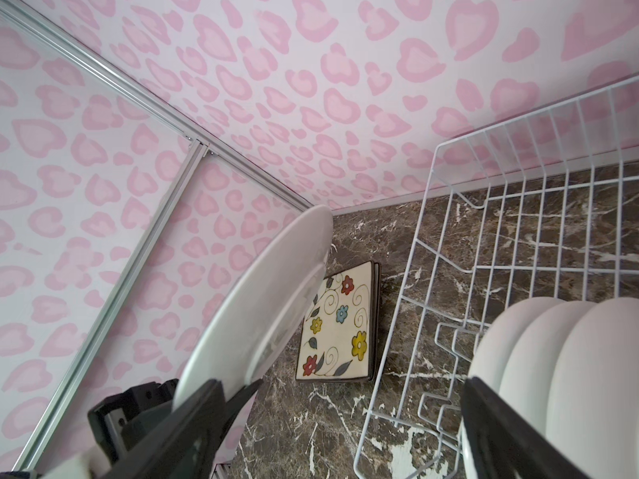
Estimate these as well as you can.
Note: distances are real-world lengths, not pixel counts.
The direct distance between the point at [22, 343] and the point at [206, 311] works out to 33.2 cm.
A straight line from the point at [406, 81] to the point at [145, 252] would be 64.3 cm long.
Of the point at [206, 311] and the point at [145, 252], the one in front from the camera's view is the point at [145, 252].
